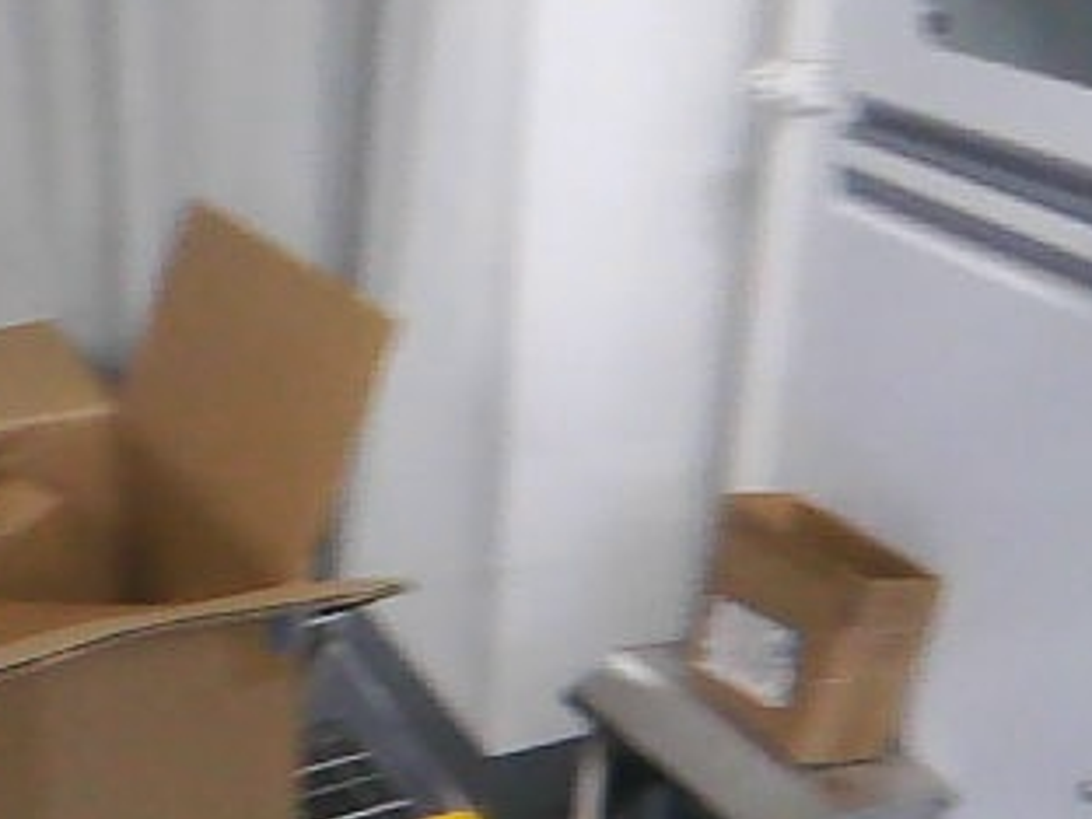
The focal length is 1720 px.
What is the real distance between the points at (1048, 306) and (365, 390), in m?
0.596
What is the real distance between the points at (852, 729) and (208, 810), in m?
0.621
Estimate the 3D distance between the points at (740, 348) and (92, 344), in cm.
73.4
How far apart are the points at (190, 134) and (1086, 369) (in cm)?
86.0
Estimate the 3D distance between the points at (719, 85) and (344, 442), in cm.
71.5
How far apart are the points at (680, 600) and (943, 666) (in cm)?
49.8
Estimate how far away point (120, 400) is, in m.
1.728
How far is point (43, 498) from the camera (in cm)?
163.4
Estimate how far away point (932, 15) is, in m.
1.550
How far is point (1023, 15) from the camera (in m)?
1.702
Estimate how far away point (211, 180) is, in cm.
172.4
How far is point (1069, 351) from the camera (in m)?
1.461
